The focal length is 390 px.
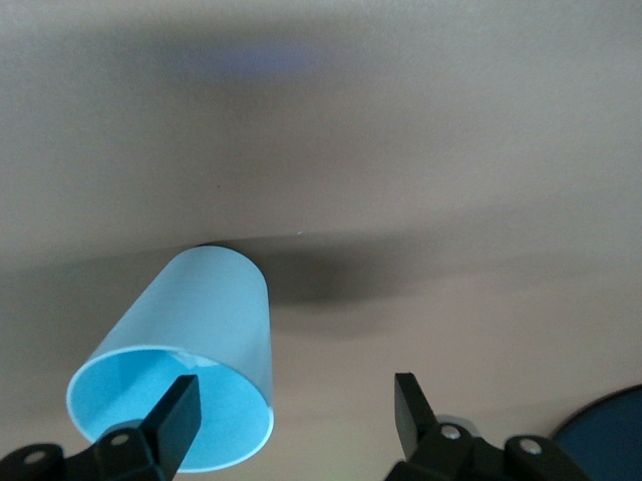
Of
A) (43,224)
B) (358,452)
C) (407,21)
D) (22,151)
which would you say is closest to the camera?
(407,21)

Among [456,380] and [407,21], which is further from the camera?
[456,380]

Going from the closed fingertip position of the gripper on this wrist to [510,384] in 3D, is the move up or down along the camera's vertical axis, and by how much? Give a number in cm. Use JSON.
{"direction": "down", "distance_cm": 4.0}

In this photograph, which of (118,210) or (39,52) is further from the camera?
(118,210)

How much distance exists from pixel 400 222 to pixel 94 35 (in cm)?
15.7

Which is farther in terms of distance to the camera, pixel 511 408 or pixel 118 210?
pixel 511 408

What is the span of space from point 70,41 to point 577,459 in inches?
14.97

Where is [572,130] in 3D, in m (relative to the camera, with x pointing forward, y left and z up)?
(0.177, -0.115, 0.051)

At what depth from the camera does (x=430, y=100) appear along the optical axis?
169 millimetres

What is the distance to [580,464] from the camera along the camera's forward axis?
0.27 metres

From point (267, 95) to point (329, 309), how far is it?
12.4 centimetres

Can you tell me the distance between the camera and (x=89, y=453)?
10.7cm

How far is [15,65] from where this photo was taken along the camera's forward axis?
0.16 m

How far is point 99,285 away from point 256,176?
0.375ft

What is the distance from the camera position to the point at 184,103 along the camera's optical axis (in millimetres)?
168

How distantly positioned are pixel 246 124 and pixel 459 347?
0.19m

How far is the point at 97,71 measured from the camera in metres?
0.16

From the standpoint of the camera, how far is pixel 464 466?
0.315 ft

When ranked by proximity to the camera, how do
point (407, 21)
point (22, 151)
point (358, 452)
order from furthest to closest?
point (358, 452)
point (22, 151)
point (407, 21)

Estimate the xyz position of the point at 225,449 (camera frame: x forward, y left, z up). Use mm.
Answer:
(169, 43, -91)

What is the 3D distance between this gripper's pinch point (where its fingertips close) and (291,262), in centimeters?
6.9

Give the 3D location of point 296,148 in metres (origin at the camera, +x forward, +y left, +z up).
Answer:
(0.179, 0.013, 0.043)

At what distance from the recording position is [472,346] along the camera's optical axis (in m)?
0.25

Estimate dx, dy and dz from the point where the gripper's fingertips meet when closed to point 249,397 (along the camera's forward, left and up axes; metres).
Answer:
(0.019, 0.024, -0.014)

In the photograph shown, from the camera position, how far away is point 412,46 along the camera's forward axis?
0.16 m

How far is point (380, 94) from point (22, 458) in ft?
0.56

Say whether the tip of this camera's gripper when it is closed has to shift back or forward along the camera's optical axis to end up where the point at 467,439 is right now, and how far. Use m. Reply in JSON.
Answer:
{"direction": "back", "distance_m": 0.059}
